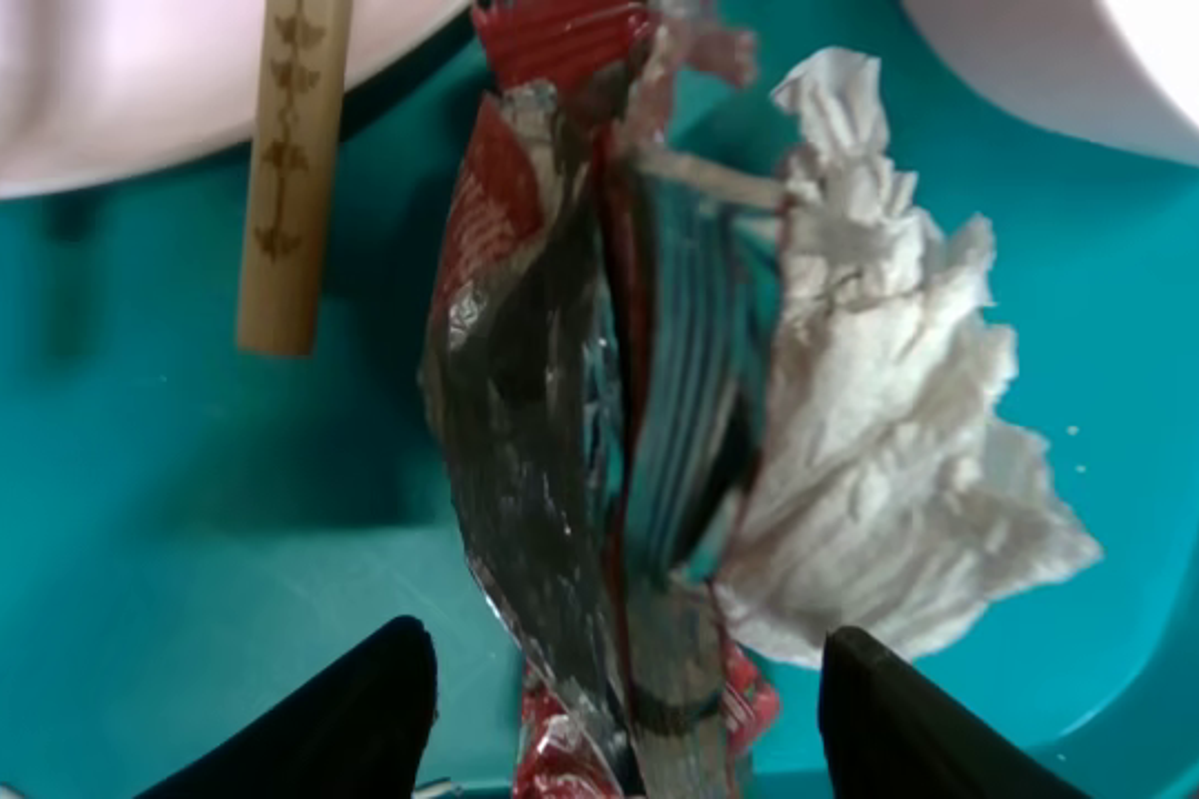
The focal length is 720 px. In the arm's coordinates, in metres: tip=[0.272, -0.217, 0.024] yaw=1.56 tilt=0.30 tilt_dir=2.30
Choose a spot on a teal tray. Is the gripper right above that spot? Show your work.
Teal tray: at (187, 522)
Going straight down, the gripper lands at: (623, 657)
Error right in the picture ≈ -0.061 m
Error up in the picture ≈ 0.010 m
Picture right, in the arm's axes = (cos(yaw), sin(yaw)) = (cos(1.56), sin(1.56)) = (0.011, 1.000)
Picture up, in the arm's axes = (-sin(yaw), cos(yaw)) = (-1.000, 0.011)
Move = error right · picture right + error up · picture up = -0.061 · (0.011, 1.000) + 0.010 · (-1.000, 0.011) = (-0.011, -0.061) m
Goal = tip + move = (0.272, -0.217) + (-0.011, -0.061) = (0.261, -0.278) m
Length of the move = √((-0.011)² + (-0.061)²) = 0.062 m
Lined up (within 0.02 m)? 0.062 ≥ 0.02, so no
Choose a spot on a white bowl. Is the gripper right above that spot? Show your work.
White bowl: at (118, 78)
Going straight down, the gripper lands at: (623, 657)
Error right in the picture ≈ -0.059 m
Error up in the picture ≈ 0.072 m
Picture right, in the arm's axes = (cos(yaw), sin(yaw)) = (cos(1.56), sin(1.56)) = (0.011, 1.000)
Picture up, in the arm's axes = (-sin(yaw), cos(yaw)) = (-1.000, 0.011)
Move = error right · picture right + error up · picture up = -0.059 · (0.011, 1.000) + 0.072 · (-1.000, 0.011) = (-0.073, -0.058) m
Goal = tip + move = (0.272, -0.217) + (-0.073, -0.058) = (0.199, -0.275) m
Length of the move = √((-0.073)² + (-0.058)²) = 0.093 m
Lined up (within 0.02 m)? 0.093 ≥ 0.02, so no
